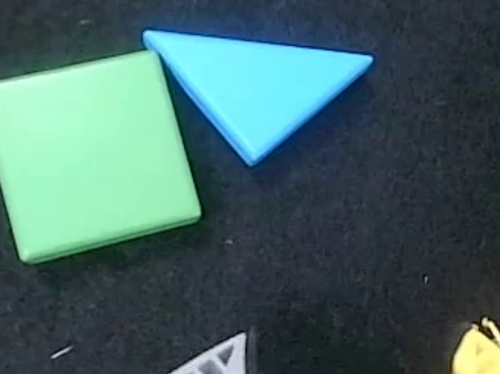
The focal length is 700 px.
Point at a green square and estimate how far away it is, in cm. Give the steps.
Pixel: (94, 173)
Endpoints: (66, 67), (111, 241)
Span in the image = √((111 - 66)² + (241 - 67)²) = 180 px
True span ≈ 3.6 cm
Distance = focal length · true span / span in the image = 700 · 3.6 / 180 = 14.0 cm
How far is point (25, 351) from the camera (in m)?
0.144
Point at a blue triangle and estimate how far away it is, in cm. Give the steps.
Pixel: (256, 89)
Endpoints: (245, 159), (258, 43)
Span in the image = √((258 - 245)² + (159 - 43)²) = 117 px
True span ≈ 2.5 cm
Distance = focal length · true span / span in the image = 700 · 2.5 / 117 = 15.0 cm
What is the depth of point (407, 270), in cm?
15.7
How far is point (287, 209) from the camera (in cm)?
15.4
